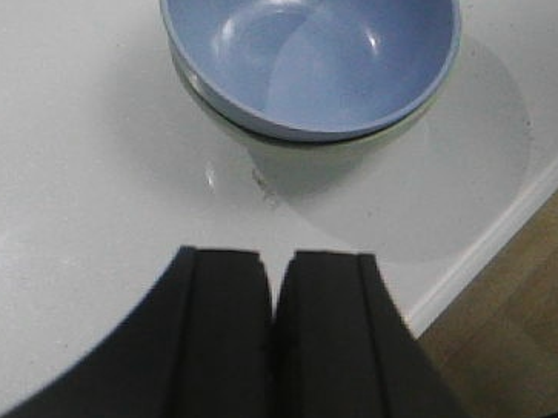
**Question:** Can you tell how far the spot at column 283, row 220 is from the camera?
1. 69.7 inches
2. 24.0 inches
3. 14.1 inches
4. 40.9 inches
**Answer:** 3

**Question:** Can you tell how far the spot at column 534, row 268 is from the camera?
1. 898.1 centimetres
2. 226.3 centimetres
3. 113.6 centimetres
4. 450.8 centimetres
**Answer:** 3

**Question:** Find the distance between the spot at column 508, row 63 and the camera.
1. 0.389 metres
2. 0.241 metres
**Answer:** 1

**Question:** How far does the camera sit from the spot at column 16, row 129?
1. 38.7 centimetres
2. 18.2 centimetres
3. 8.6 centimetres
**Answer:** 1

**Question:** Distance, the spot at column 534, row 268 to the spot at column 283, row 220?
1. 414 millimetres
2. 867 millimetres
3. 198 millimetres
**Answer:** 2

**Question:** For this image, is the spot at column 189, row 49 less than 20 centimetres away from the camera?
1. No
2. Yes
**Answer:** 1

